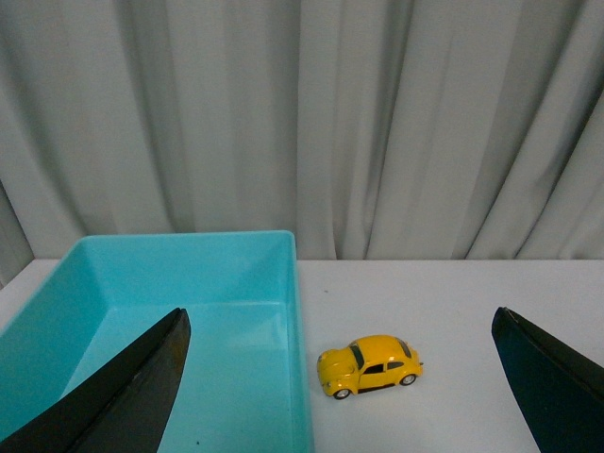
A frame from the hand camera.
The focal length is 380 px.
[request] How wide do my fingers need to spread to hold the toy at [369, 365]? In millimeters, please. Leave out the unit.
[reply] 50
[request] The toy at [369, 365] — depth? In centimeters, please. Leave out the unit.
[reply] 36.0
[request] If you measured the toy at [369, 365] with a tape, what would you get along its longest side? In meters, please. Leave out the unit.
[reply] 0.103
